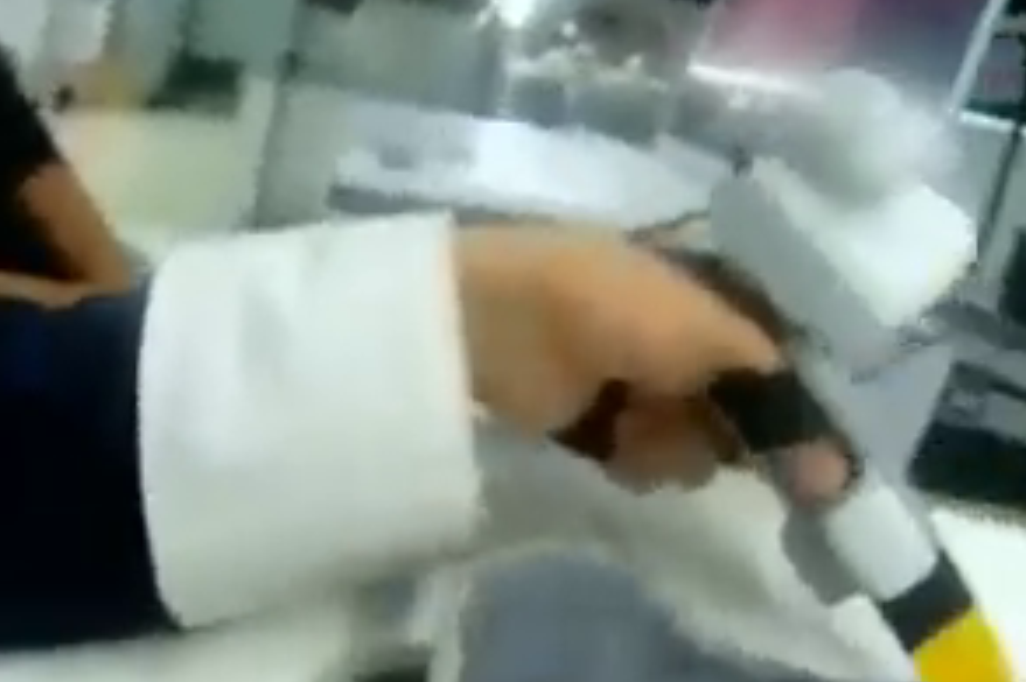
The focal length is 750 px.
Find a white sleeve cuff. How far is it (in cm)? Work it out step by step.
Position in the image: (302, 386)
Opposite edges: (143, 439), (466, 399)
Span in the image = √((466 − 143)² + (439 − 399)²) = 325 px
Real span ≈ 8.1 cm
Depth = focal length × real span ÷ span in the image = 750 × 8.1 ÷ 325 = 18.7 cm
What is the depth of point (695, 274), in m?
0.227
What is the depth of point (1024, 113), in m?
2.829
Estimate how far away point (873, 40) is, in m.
0.316
